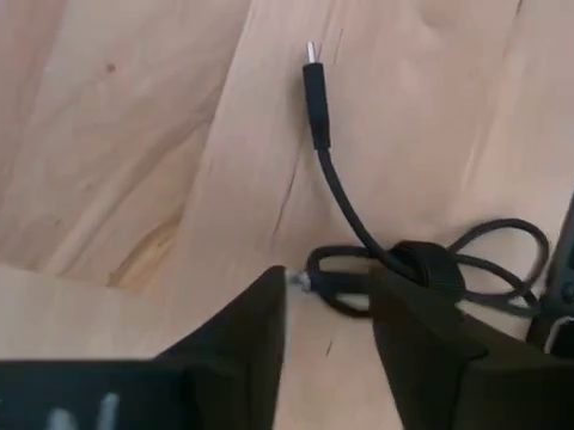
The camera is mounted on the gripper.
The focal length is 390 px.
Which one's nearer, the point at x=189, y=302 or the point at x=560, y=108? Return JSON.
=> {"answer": "point at x=189, y=302"}
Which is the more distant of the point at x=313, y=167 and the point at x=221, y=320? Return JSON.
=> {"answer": "point at x=313, y=167"}
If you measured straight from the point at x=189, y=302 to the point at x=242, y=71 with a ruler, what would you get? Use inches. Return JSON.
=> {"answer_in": 2.9}
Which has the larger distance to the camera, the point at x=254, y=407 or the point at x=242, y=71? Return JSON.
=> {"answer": "point at x=242, y=71"}
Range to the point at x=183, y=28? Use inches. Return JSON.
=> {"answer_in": 4.4}
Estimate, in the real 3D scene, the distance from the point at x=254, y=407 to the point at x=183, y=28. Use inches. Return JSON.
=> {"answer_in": 4.0}
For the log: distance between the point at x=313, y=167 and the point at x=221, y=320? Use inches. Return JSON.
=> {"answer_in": 2.7}
